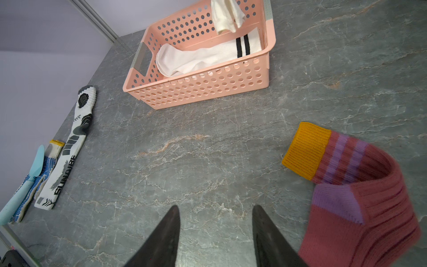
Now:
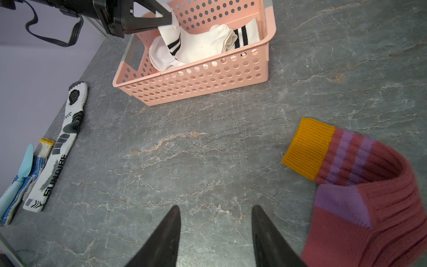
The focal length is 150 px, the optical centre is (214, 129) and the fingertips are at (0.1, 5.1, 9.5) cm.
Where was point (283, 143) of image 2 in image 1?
[283, 146]
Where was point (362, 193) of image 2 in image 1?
[355, 191]
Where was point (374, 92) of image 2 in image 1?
[368, 99]
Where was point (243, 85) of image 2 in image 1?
[245, 90]
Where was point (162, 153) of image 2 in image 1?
[168, 154]
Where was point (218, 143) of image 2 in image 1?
[222, 145]
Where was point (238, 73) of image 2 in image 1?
[240, 79]
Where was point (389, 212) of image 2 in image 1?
[379, 209]
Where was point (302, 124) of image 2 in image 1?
[301, 127]
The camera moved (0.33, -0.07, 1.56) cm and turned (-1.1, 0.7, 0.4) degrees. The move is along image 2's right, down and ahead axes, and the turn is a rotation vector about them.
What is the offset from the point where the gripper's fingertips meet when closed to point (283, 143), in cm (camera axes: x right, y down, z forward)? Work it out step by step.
In image 1: (283, 146)
Lens distortion: small
Without the rotation = (283, 146) rotated by (1.1, -0.7, -0.4) degrees = (281, 143)
Shift in x = 281 - 283 = -2 px, too small to triangulate
Estimated depth ≈ 21.6 cm
Right of the camera = (x - centre x) · depth / focal length = (283 - 214) · 21.6 / 150 = 9.9 cm
Down from the camera = (y - centre y) · depth / focal length = (143 - 129) · 21.6 / 150 = 2.0 cm
Offset = (right, down, depth) - fingertips = (9.9, 2.0, 21.6) - (0.1, 5.1, 9.5) = (9.8, -3.1, 12.1) cm
If I closed now, would that point be between the fingertips? no
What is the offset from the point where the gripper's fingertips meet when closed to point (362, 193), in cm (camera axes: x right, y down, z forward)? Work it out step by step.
In image 1: (355, 191)
Lens distortion: small
Without the rotation = (355, 191) rotated by (1.1, -0.7, -0.4) degrees = (351, 186)
Shift in x = 351 - 362 = -11 px
Pixels from centre = 351 - 214 = 137 px
Depth = (focal length · move right - pixels from centre · move ahead) / shift = (150 · 0.33 - 137 · 1.56) / (-11) = (49.5 - 213.72) / (-11) = -164.22 / (-11) = 14.9 cm
Right of the camera ≈ 14.8 cm
Down from the camera ≈ 5.9 cm
Offset = (right, down, depth) - fingertips = (14.8, 5.9, 14.9) - (0.1, 5.1, 9.5) = (14.7, 0.8, 5.4) cm
If I closed now, would that point be between the fingertips? no
